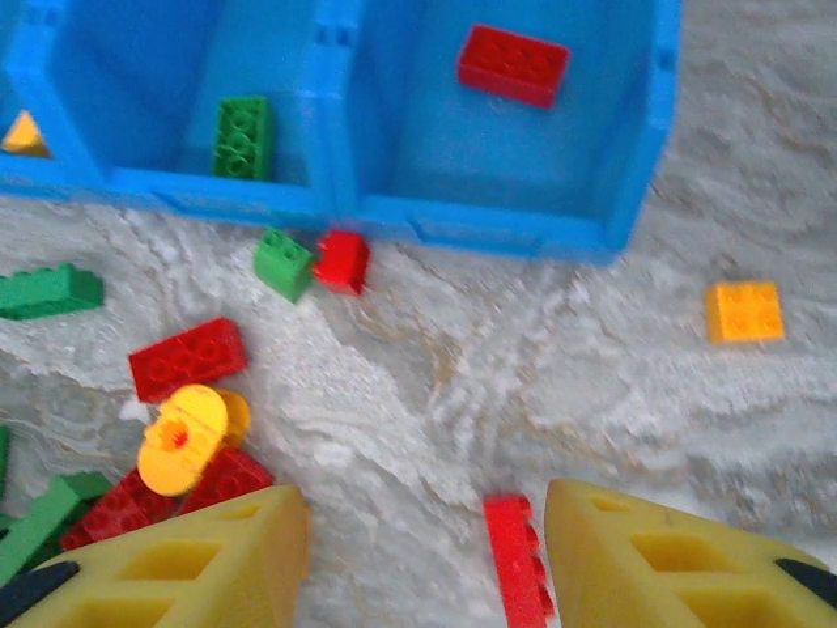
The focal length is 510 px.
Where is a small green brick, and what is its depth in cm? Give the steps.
Position in the image: (283, 264)
Endpoints: (258, 246), (309, 283)
Size in the image = sqrt((309 - 258)^2 + (283 - 246)^2) = 63 px
Physical size ≈ 3.7 cm
Depth = focal length * physical size / size in the image = 510 * 3.7 / 63 = 30.0 cm
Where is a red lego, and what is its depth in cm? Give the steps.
Position in the image: (504, 64)
Endpoints: (463, 51), (561, 79)
Size in the image = sqrt((561 - 463)^2 + (79 - 51)^2) = 102 px
Physical size ≈ 6.5 cm
Depth = focal length * physical size / size in the image = 510 * 6.5 / 102 = 32.5 cm
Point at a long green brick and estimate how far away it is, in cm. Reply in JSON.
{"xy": [33, 537], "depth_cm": 28.4}
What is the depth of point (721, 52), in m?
0.331
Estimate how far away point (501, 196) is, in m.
0.324
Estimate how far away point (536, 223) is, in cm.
26.5
